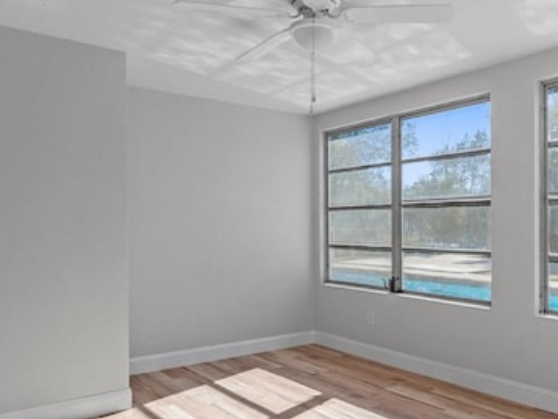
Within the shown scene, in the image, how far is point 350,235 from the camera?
5499 millimetres

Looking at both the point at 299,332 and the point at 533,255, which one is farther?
the point at 299,332

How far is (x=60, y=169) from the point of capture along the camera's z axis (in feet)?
11.8

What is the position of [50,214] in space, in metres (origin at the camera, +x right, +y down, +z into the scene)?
(-1.50, 0.04, 3.55)

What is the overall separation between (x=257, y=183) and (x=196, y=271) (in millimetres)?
1114

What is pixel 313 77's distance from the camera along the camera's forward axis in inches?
169

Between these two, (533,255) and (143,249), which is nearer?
(533,255)

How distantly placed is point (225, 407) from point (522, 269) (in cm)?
239

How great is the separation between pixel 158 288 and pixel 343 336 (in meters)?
1.94

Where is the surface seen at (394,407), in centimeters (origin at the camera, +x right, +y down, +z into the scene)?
(83, 142, 360)

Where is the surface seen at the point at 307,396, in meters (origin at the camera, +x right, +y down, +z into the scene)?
(0.22, 1.43, 3.89)

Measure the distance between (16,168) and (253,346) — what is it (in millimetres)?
2845

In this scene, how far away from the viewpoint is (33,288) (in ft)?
11.4

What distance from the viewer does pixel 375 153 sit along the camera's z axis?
5.21 m

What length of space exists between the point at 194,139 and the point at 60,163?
161 cm

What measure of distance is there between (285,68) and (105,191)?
1640mm

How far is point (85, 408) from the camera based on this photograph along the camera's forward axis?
11.8 feet

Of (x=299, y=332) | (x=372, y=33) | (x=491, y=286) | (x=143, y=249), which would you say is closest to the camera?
(x=372, y=33)

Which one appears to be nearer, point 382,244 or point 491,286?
point 491,286

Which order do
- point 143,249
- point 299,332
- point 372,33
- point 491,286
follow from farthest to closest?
point 299,332 → point 143,249 → point 491,286 → point 372,33

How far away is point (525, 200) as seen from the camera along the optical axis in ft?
12.0

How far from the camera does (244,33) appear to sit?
3.33 meters

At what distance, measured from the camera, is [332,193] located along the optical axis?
227 inches
